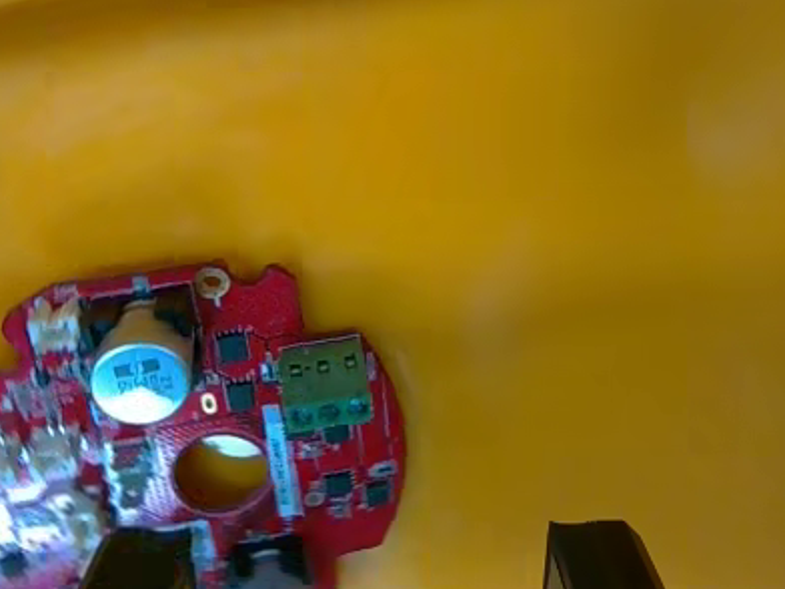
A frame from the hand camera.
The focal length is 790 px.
| depth order the red circuit board seen at (x=27, y=483) vs the capacitor seen at (x=143, y=367) - farther | The red circuit board. |
| width of the capacitor seen at (x=143, y=367) in scene | 1.6 cm. |
